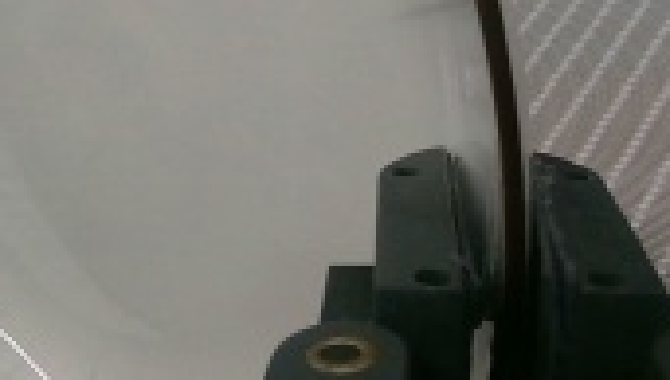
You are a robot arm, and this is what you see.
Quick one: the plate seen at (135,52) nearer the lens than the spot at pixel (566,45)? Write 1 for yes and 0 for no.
1
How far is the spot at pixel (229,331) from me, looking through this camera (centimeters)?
15.7 centimeters
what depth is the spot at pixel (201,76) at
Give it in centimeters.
14.9 centimeters
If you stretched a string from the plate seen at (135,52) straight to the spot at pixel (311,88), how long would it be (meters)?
0.045 meters
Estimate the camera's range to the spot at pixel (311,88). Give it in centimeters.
13.0 centimeters
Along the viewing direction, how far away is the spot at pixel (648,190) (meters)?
0.234 meters
